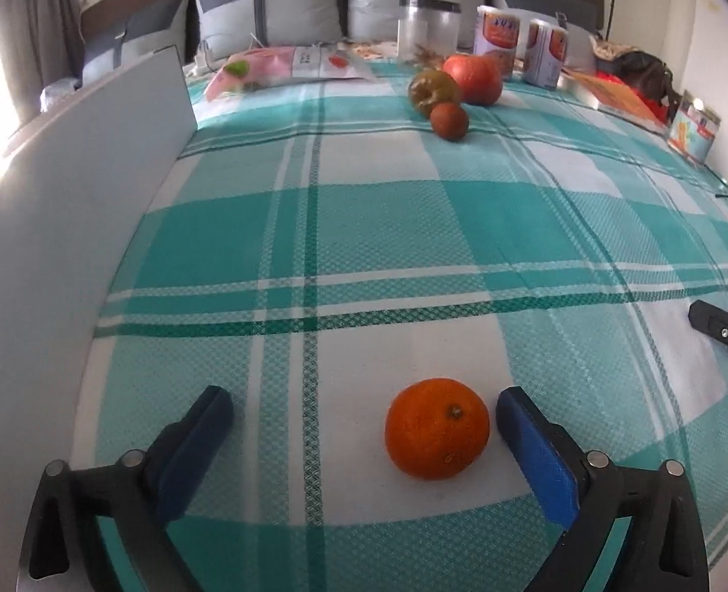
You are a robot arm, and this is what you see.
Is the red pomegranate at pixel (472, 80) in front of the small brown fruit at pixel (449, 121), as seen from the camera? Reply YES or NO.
NO
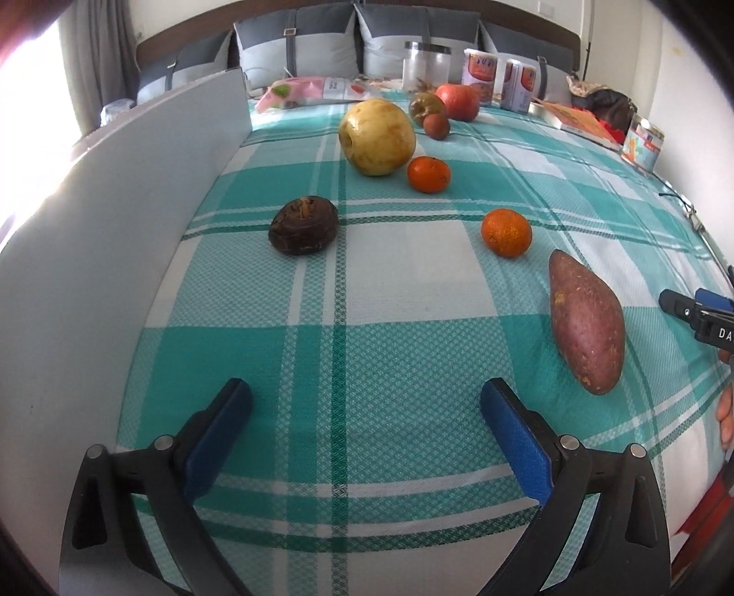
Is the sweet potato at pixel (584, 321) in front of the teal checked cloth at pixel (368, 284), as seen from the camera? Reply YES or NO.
YES
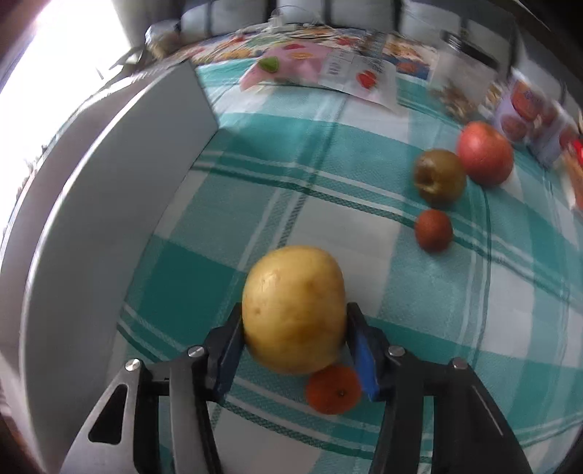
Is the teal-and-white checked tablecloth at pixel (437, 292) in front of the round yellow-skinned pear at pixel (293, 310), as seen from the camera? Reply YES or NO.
NO
